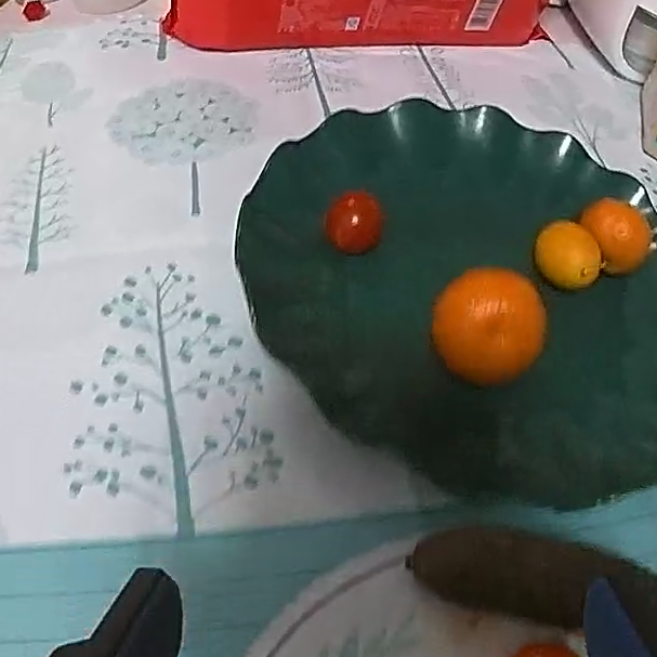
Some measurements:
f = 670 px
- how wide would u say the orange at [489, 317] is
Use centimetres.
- 4.7 centimetres
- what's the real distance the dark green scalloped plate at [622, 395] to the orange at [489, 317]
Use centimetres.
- 8.0 centimetres
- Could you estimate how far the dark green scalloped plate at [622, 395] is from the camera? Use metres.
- 0.289 metres
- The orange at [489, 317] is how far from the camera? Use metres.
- 0.260 metres
